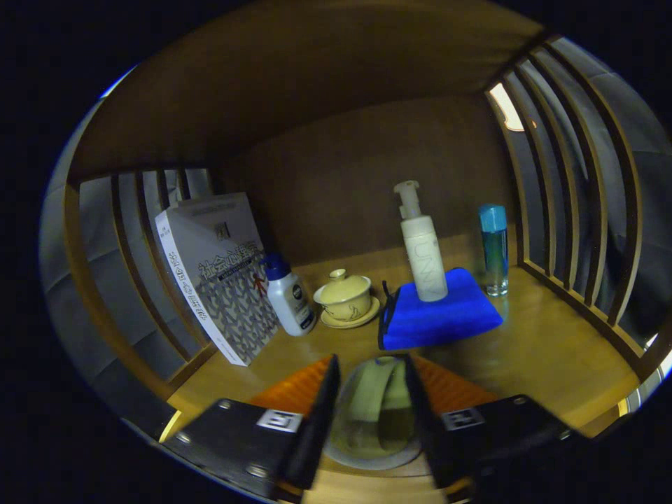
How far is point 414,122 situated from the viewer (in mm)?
302

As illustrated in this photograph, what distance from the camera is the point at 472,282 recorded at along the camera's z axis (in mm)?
291

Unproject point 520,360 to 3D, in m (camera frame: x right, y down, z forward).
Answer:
(0.172, 0.121, 0.142)

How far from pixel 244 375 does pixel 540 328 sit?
37.5 centimetres

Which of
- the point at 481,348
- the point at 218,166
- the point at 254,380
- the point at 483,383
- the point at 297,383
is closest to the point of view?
the point at 297,383

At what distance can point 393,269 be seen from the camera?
388 millimetres

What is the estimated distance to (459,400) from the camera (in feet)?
0.227

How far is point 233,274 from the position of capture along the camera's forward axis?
0.299 meters

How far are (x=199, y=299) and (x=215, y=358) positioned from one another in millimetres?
151

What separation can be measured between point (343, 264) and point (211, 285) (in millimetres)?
230

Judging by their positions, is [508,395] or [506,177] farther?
[506,177]

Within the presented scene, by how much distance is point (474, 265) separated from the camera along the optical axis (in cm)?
35.0

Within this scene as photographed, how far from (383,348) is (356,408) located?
0.433 ft

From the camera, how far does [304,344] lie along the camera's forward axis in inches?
11.63

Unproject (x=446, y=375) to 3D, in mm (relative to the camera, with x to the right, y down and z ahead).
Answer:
(59, 79, 99)

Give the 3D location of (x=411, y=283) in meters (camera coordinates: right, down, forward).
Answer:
(0.124, 0.059, 0.360)

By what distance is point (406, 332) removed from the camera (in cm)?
23.8

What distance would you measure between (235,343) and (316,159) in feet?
1.130

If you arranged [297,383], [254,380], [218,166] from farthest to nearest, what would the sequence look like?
[218,166] → [254,380] → [297,383]

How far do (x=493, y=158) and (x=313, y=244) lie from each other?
0.363 metres

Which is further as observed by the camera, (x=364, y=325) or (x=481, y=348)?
(x=364, y=325)

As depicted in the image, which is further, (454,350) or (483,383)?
(454,350)

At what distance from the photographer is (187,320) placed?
0.971 ft
